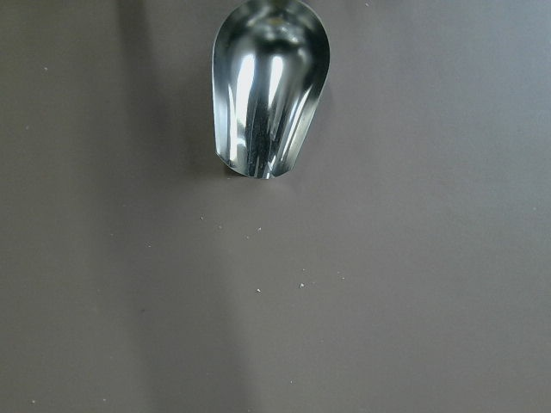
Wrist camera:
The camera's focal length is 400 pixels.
> How far are the spot at (71, 296) and the spot at (375, 70) from each other?
1. 52.2 cm
2. 34.5 cm
2
> How far are the spot at (394, 163) and the spot at (121, 326) from each other?
1. 28.9 cm
2. 16.4 cm
1
> How far are the spot at (468, 335) and the spot at (452, 317) from each other?
1. 4.5 cm
2. 19.9 cm
3. 2.1 cm
4. 9.5 cm
3
> How far does the camera sit from the spot at (110, 54)?
1. 129.4 cm
2. 36.6 cm
3. 68.8 cm
4. 243.2 cm
2
> Depth reading at the spot at (375, 70)?
1. 18.8 cm
2. 36.3 cm
3. 69.8 cm
4. 9.8 cm
2
> what is distance of the spot at (452, 317) to the camera
1. 53.6 cm
2. 35.9 cm
2
